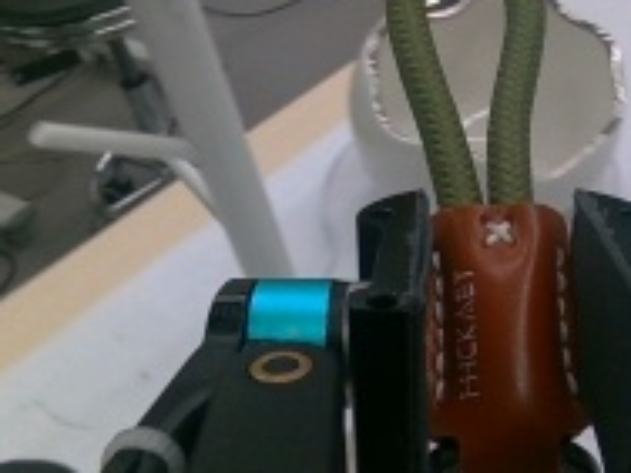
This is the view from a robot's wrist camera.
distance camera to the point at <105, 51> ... 200.3 centimetres
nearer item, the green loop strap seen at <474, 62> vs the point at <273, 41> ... The green loop strap seen at <474, 62>
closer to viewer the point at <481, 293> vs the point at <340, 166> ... The point at <481, 293>
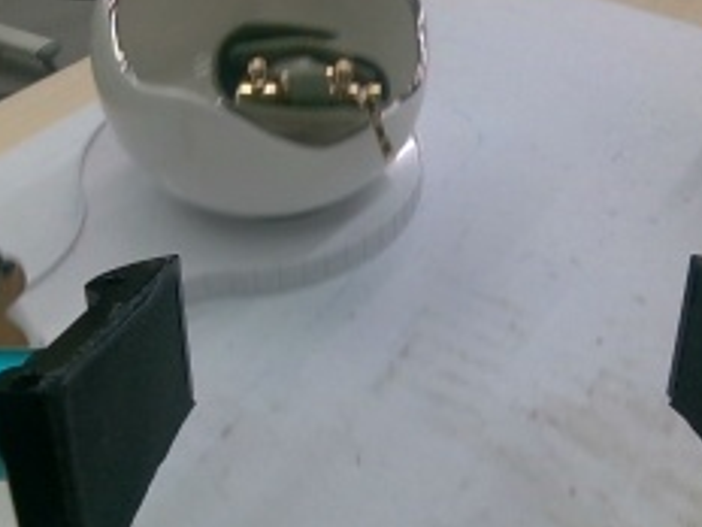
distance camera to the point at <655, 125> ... 36.6 centimetres
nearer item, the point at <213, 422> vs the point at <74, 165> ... The point at <213, 422>
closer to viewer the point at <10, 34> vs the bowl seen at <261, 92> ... The bowl seen at <261, 92>
